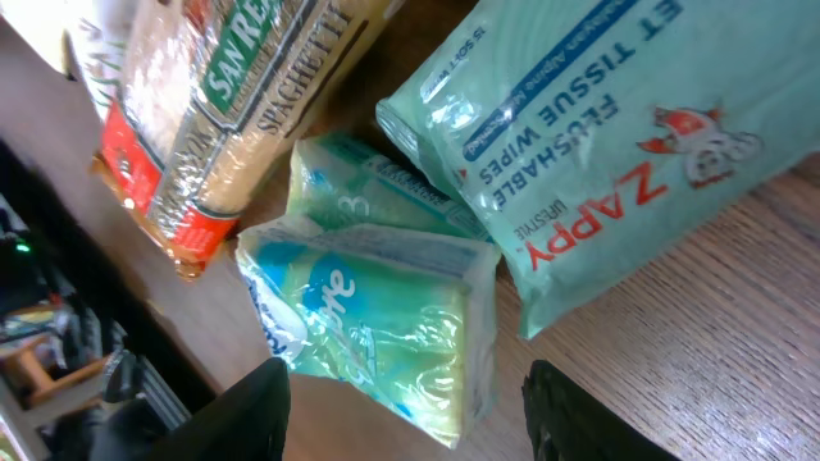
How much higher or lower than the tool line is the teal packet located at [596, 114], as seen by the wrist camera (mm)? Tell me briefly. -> A correction of 58 mm up.
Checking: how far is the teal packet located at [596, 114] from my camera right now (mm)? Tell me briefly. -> Looks like 77 mm.
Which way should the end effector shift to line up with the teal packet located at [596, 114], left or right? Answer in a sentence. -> The answer is right.
